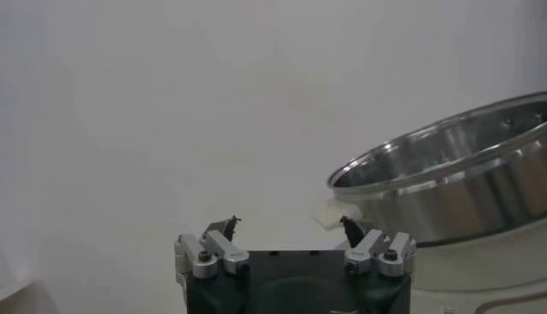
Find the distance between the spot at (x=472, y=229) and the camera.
approximately 0.249 m
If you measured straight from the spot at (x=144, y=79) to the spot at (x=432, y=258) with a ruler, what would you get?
approximately 0.645 m
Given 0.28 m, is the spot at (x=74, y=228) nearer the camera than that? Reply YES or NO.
NO
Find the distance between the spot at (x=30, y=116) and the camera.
approximately 0.607 m
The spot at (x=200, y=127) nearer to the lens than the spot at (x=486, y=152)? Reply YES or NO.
NO
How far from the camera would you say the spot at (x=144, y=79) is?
approximately 0.640 m
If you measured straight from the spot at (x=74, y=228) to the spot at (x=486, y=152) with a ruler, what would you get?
approximately 0.755 m
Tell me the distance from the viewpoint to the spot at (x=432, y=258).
approximately 0.272 m
